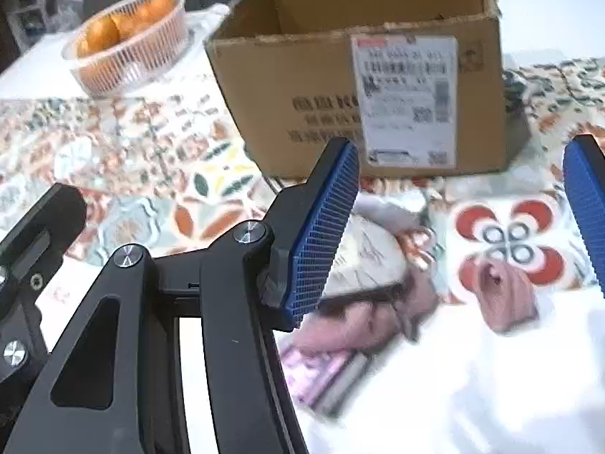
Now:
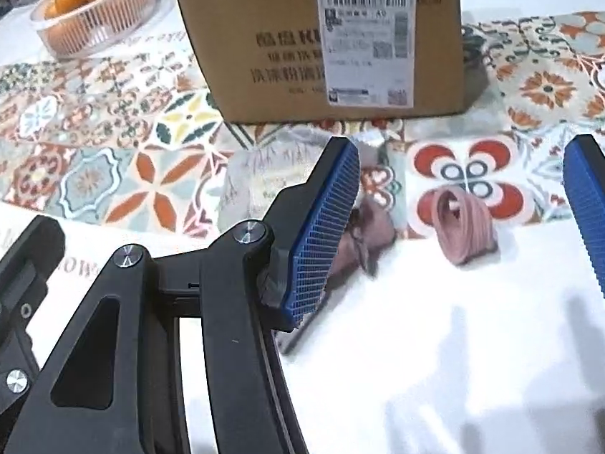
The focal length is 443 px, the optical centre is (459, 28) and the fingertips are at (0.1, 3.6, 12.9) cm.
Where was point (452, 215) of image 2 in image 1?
[494, 282]
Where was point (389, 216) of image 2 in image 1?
[430, 282]
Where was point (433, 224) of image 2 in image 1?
[474, 290]
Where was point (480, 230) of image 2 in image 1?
[521, 297]
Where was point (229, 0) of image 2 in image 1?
[263, 65]
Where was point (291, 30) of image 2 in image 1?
[328, 95]
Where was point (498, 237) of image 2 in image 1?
[538, 303]
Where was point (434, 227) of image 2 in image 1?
[475, 293]
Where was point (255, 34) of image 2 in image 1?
[292, 98]
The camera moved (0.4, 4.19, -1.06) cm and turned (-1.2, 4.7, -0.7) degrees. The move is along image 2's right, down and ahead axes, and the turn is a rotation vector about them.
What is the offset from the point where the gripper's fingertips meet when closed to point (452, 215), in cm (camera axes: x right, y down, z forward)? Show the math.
In image 1: (494, 282)
Lens distortion: too large to triangulate
Estimated depth ≈ 28.8 cm
Right of the camera ≈ -0.5 cm
Down from the camera ≈ 13.0 cm
From the fingertips = (right, down, depth) − fingertips = (-0.5, 13.0, 28.8) − (0.1, 3.6, 12.9) = (-0.6, 9.4, 15.9) cm
Would closing now pinch that exact spot? no
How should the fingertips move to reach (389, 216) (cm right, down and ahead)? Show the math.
In image 1: (430, 282)
Lens distortion: too large to triangulate
Estimated depth ≈ 28.4 cm
Right of the camera ≈ -4.9 cm
Down from the camera ≈ 13.0 cm
From the fingertips = (right, down, depth) − fingertips = (-4.9, 13.0, 28.4) − (0.1, 3.6, 12.9) = (-5.0, 9.4, 15.5) cm
Would closing now pinch that exact spot? no
